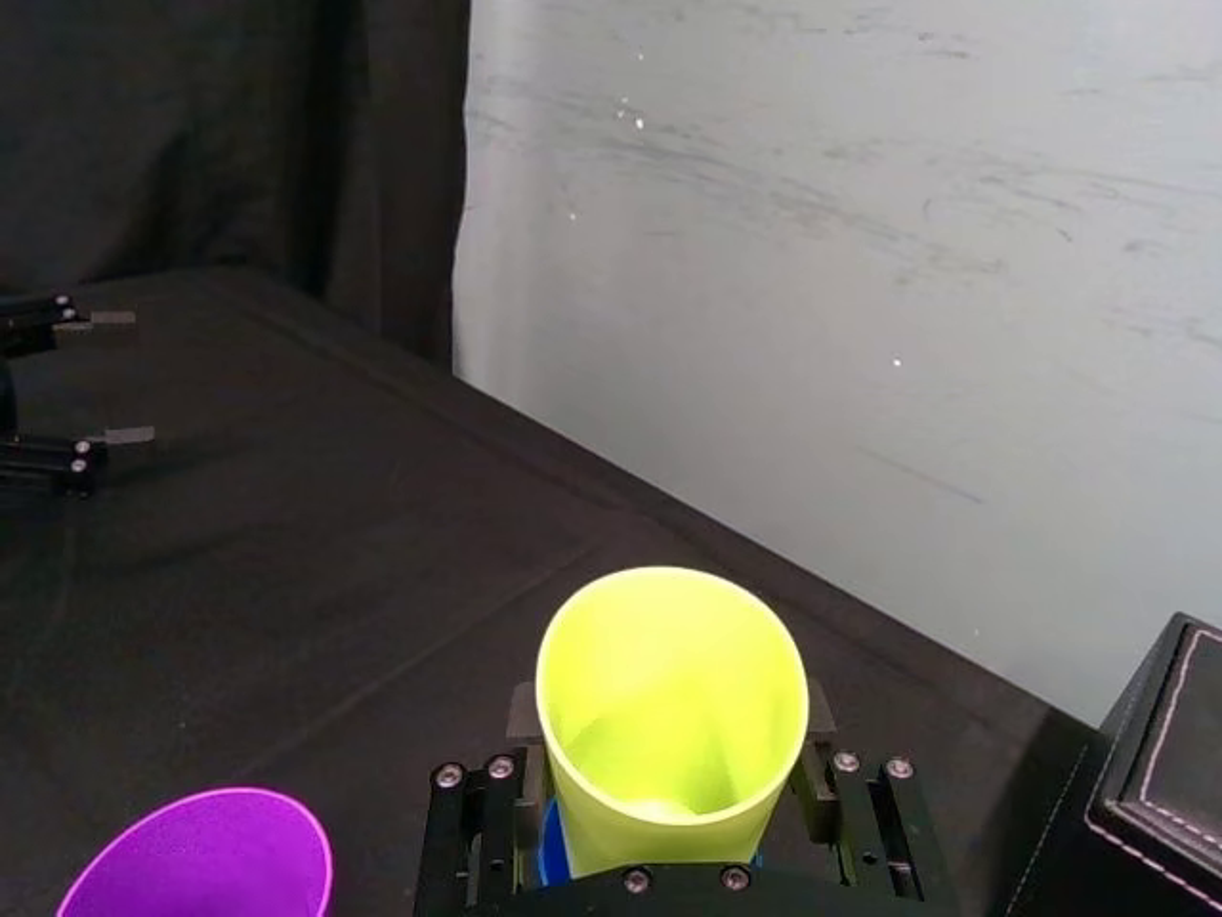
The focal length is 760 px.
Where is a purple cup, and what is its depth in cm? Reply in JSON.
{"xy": [239, 851], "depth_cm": 22.3}
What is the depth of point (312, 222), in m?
0.782
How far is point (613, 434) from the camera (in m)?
0.905
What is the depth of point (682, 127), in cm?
70.1
